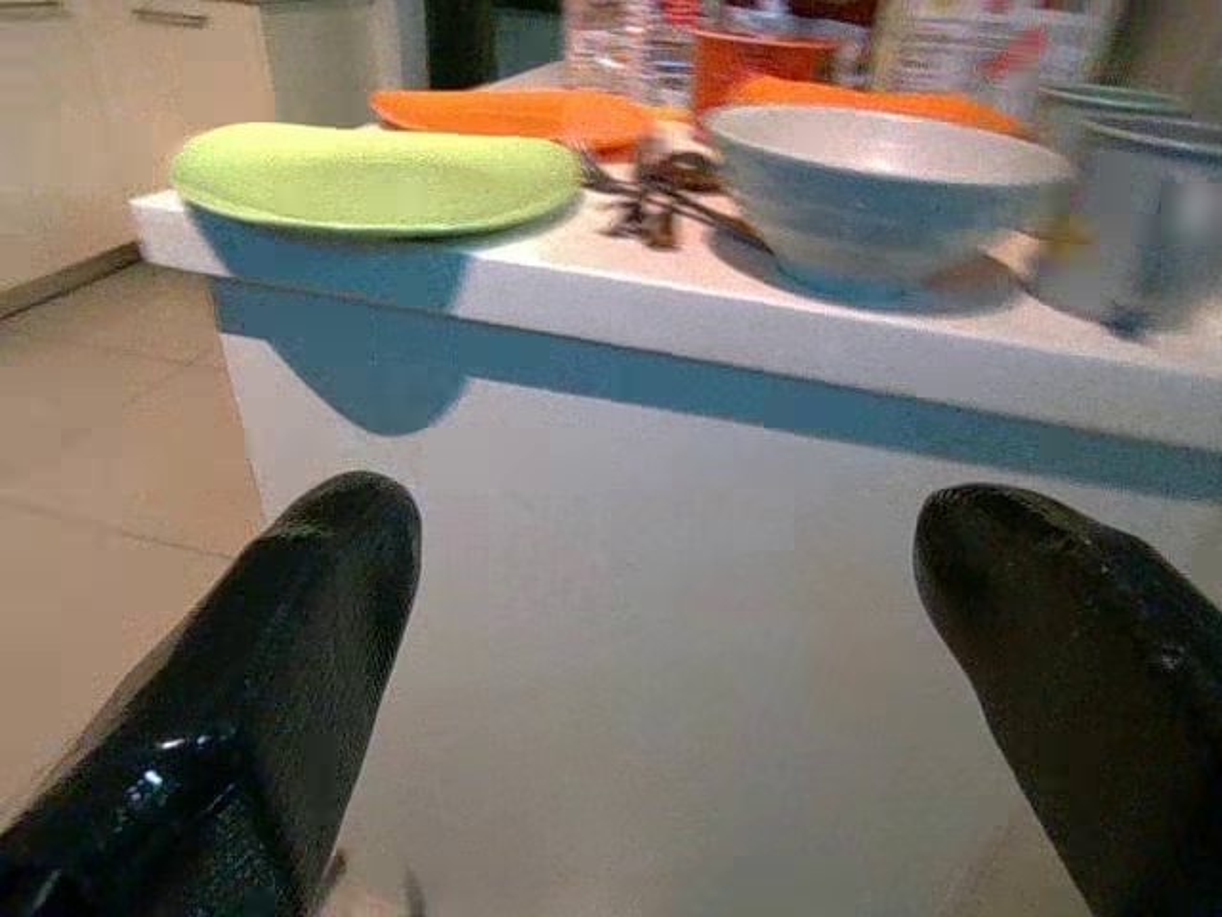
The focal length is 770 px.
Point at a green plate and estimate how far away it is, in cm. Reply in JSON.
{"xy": [358, 182], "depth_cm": 45.7}
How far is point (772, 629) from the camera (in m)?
0.456
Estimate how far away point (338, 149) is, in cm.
49.6
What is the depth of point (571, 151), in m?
0.493
